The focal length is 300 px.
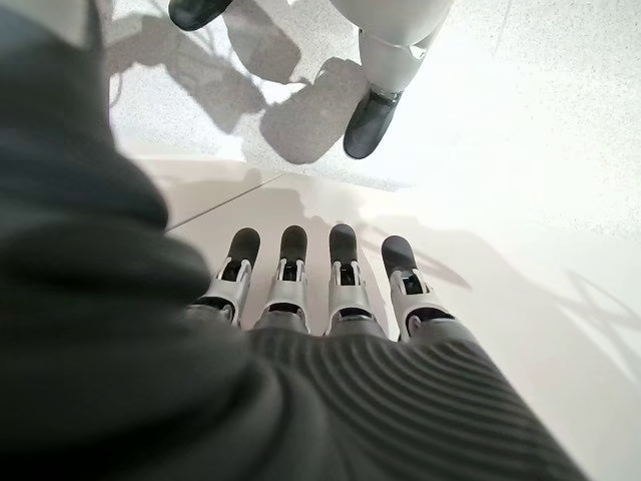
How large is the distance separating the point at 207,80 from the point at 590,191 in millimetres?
707

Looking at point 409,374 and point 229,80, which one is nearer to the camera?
point 409,374

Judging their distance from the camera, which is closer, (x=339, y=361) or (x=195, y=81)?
(x=339, y=361)

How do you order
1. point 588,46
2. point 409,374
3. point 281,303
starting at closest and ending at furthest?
point 409,374
point 281,303
point 588,46

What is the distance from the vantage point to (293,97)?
0.51 m

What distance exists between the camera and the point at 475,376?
6.1cm

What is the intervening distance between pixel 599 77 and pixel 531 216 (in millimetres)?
243

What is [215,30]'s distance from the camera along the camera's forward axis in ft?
1.62

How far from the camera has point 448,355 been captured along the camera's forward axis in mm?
66

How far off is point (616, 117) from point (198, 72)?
0.71m

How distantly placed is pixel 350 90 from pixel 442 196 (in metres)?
0.26

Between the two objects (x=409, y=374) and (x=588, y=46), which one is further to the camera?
(x=588, y=46)

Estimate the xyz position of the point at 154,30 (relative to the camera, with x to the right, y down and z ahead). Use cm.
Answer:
(-23.8, -36.1, 50.0)

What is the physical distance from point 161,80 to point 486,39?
0.55 metres

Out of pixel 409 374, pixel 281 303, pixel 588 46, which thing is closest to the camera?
pixel 409 374

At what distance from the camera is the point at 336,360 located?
0.06 metres

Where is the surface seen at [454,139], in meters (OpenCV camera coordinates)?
(0.286, -0.182, 0.524)

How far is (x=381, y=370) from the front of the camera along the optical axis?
0.06m

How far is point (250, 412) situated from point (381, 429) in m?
0.02

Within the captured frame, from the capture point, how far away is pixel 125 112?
542 mm

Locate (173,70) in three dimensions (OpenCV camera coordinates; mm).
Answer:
(-211, -301, 516)

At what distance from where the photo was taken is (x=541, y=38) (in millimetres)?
457

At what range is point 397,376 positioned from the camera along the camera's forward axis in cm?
6.0
